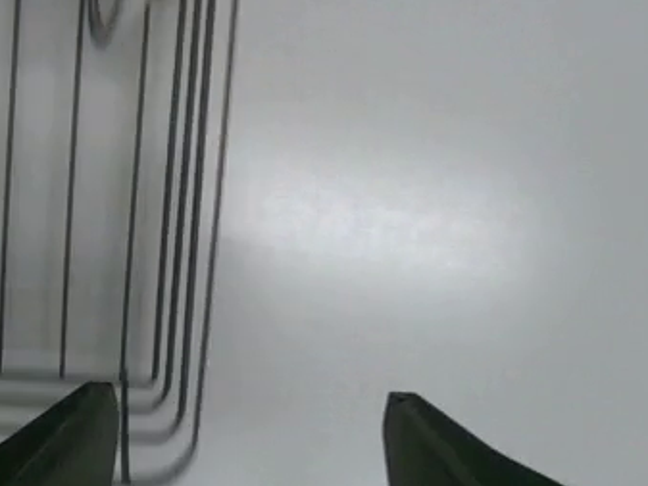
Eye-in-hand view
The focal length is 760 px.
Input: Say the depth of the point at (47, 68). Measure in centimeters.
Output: 36.1 centimeters
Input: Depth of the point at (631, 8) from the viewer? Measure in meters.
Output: 0.419 meters
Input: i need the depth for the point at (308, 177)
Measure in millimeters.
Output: 391 millimeters
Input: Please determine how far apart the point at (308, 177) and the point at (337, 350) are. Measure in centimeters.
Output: 9.2 centimeters
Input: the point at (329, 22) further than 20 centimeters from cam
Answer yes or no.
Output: yes
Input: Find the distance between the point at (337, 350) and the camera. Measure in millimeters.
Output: 399 millimeters
